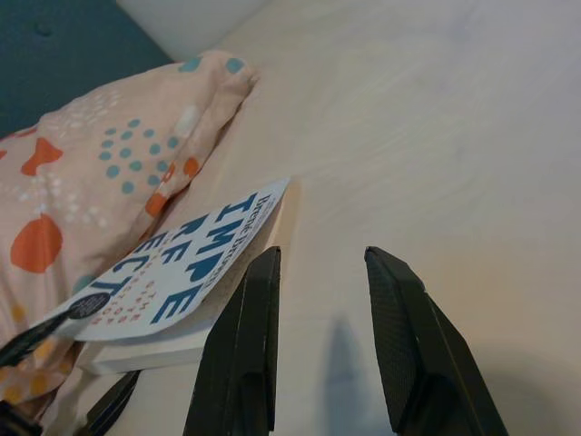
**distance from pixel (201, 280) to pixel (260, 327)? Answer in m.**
0.18

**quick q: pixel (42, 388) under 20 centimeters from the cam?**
Nope.

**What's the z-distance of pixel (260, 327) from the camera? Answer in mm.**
74

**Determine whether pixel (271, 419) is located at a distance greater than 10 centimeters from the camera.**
Nope.

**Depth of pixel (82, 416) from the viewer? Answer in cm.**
28

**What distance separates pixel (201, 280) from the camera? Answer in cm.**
24

